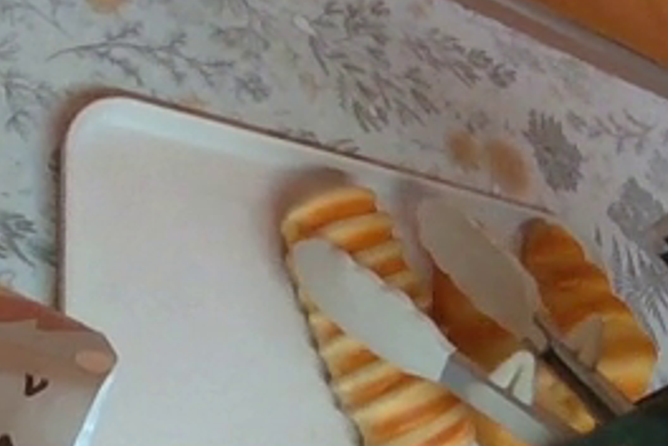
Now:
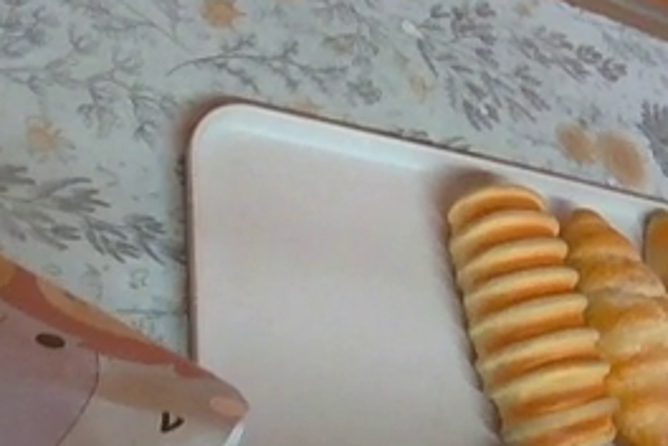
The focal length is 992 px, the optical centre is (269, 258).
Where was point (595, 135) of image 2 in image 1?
[482, 142]
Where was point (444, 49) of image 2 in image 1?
[336, 47]
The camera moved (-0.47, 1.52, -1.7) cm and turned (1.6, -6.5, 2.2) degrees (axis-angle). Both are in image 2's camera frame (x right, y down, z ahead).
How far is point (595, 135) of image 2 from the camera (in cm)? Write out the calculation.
Match in image 1: (482, 142)
Lens distortion: small
Without the rotation = (482, 142) rotated by (-1.6, 6.5, -2.2) degrees = (598, 156)
Disparity in y = 156 − 135 = 21 px
Pixels from centre = 156 − 258 = -102 px
Depth = (focal length × move down − pixels from centre × move ahead) ÷ disparity = (992 × 1.52 − (-102) × (-1.7)) ÷ 21 = (1507.84 − 173.4) ÷ 21 = 1334.44 ÷ 21 = 63.5 cm
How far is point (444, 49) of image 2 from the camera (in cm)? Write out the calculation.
Match in image 1: (336, 47)
Lens distortion: small
Without the rotation = (336, 47) rotated by (-1.6, 6.5, -2.2) degrees = (442, 69)
Disparity in y = 69 − 49 = 20 px
Pixels from centre = 69 − 258 = -189 px
Depth = (focal length × move down − pixels from centre × move ahead) ÷ disparity = (992 × 1.52 − (-189) × (-1.7)) ÷ 20 = (1507.84 − 321.3) ÷ 20 = 1186.54 ÷ 20 = 59.3 cm
